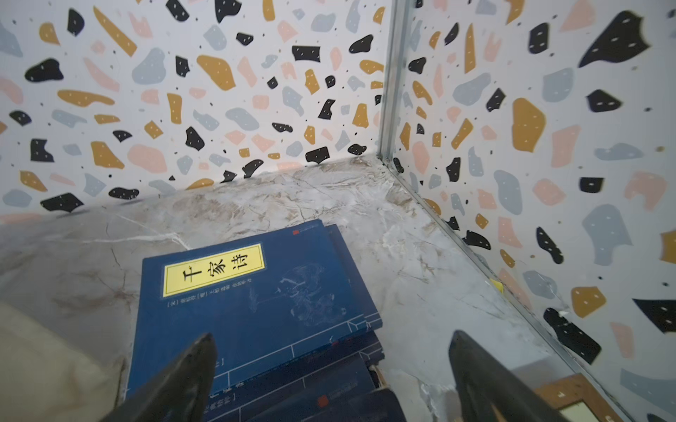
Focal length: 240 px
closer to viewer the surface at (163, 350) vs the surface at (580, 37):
the surface at (163, 350)
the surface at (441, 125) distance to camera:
0.425 m
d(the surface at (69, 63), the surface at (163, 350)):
0.425 m
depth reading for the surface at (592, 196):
0.252 m
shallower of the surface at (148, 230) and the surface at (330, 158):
the surface at (148, 230)
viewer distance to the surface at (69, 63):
0.347 m
